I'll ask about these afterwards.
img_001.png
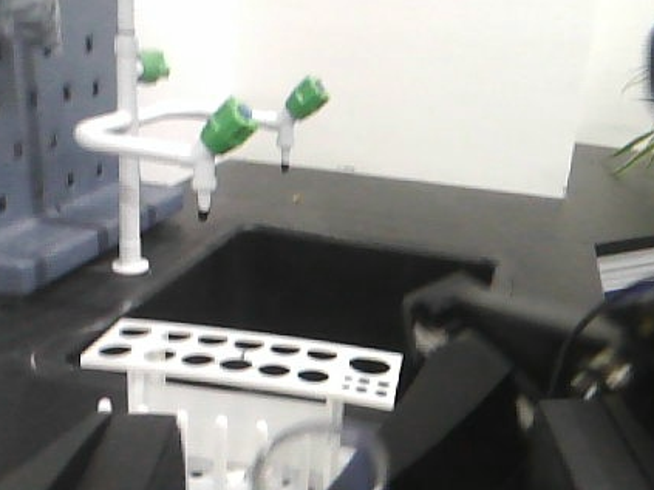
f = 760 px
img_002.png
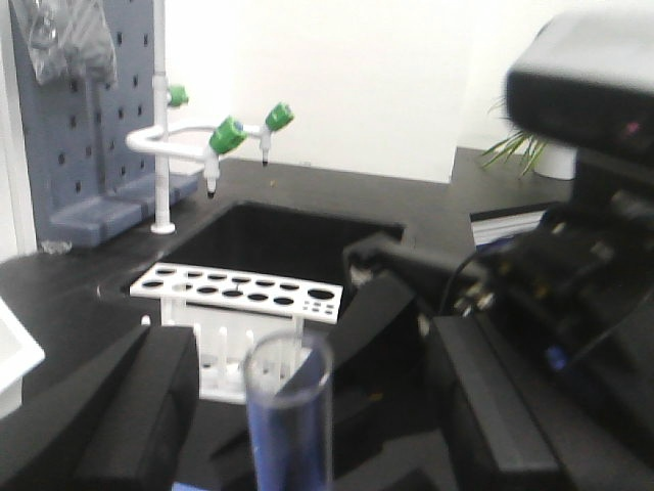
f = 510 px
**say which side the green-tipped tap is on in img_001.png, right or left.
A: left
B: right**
A: left

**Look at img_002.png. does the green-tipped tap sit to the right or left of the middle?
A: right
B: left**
B: left

